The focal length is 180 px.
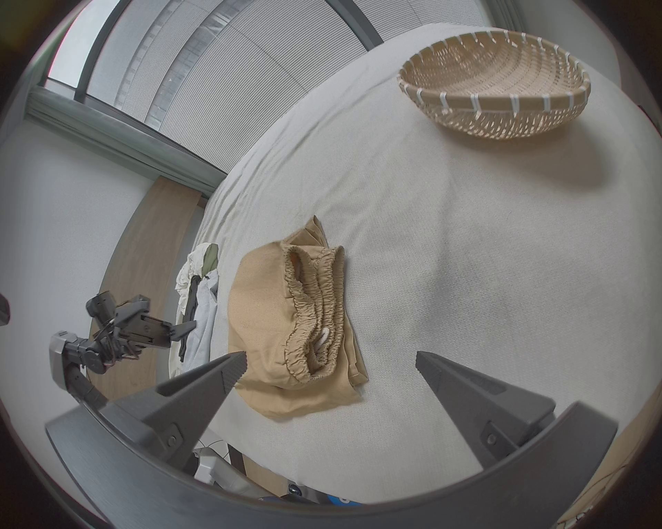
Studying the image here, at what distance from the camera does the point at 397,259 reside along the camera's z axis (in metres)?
0.177

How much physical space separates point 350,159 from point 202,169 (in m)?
1.352

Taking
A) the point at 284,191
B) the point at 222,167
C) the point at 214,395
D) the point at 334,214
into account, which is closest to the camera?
the point at 214,395

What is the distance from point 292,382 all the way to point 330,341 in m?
0.058

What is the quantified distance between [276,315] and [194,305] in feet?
1.539

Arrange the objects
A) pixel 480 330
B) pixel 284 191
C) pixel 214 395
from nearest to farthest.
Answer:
pixel 214 395 → pixel 480 330 → pixel 284 191

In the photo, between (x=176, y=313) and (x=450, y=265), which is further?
(x=176, y=313)

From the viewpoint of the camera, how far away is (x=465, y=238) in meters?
0.137

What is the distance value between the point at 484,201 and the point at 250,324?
0.314 meters

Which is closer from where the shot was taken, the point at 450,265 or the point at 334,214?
the point at 450,265

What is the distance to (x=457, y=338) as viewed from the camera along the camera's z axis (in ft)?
0.396

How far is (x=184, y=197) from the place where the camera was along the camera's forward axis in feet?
3.527

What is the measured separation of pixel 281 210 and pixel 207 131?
1.223 meters

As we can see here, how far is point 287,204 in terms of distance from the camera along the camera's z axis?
369 millimetres

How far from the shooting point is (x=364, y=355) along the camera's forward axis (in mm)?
168

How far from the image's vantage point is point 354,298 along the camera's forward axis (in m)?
0.197

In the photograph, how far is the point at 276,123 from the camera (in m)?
0.842

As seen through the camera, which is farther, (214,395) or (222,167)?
(222,167)

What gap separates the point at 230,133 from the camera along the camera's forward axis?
0.964 m

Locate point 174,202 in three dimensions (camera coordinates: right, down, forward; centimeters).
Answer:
(-113.6, -46.0, 100.1)

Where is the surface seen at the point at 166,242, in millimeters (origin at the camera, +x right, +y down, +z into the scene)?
(-1045, -150, 888)

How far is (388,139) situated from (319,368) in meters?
0.332

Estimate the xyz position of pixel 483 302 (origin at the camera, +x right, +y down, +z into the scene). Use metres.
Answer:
(0.125, 0.030, 0.115)
